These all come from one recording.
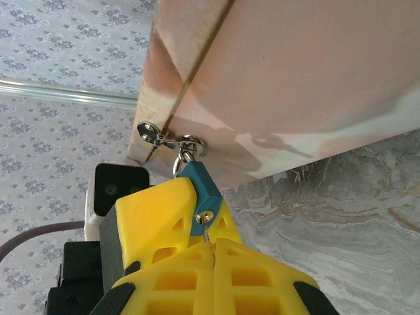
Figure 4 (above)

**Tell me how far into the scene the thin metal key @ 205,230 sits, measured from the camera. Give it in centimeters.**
Approx. 11.1 cm

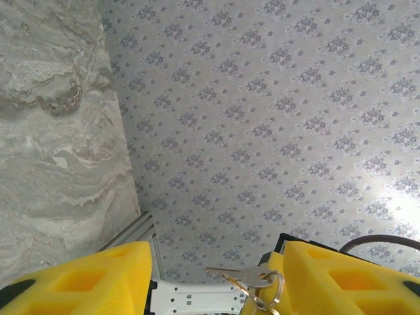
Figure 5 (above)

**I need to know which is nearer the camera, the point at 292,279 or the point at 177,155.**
The point at 292,279

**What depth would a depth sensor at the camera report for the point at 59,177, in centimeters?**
Approx. 46.5 cm

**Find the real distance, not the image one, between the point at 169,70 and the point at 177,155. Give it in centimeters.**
Approx. 22.5 cm

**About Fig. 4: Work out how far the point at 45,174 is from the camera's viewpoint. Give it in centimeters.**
Approx. 69.7 cm

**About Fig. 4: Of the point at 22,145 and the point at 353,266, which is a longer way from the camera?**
The point at 22,145

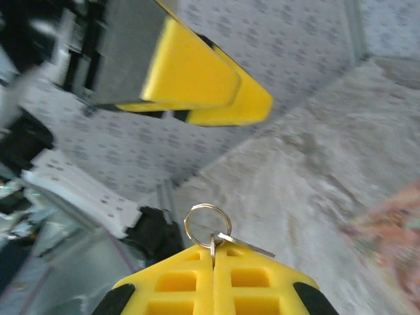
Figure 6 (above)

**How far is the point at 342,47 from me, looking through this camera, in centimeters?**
Approx. 77.3 cm

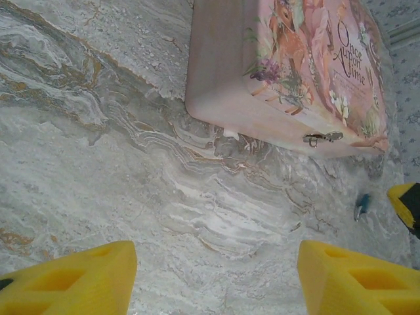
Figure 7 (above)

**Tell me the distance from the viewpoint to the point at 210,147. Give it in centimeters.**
Approx. 24.0 cm

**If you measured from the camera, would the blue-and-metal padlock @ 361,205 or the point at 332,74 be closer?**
The point at 332,74

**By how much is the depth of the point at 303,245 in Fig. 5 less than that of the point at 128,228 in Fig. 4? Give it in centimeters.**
2.2 cm

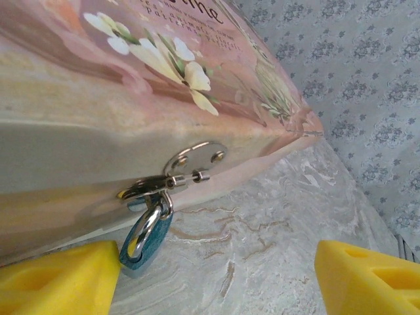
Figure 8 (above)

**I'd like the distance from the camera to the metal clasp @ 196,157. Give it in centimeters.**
Approx. 7.8 cm

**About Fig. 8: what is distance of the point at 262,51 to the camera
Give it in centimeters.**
Approx. 15.5 cm

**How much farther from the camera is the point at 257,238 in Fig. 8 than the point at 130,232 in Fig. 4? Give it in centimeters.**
9.2 cm

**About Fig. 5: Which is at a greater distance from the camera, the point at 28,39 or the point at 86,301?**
The point at 28,39

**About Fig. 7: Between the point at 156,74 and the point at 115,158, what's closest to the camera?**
The point at 115,158

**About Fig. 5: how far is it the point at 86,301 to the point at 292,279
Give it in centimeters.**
Approx. 5.9 cm

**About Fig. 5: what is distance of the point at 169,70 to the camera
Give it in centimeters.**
Approx. 67.4 cm

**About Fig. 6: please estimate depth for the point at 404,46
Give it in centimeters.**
Approx. 64.4 cm

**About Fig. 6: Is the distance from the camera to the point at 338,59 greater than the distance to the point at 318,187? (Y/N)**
Y

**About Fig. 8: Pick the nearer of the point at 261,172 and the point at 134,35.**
The point at 134,35

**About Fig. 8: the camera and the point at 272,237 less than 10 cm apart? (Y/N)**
N

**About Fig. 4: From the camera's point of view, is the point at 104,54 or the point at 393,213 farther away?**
The point at 104,54

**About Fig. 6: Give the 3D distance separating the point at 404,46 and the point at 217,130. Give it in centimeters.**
Approx. 52.7 cm

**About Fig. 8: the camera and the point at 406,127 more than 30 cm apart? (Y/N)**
Y

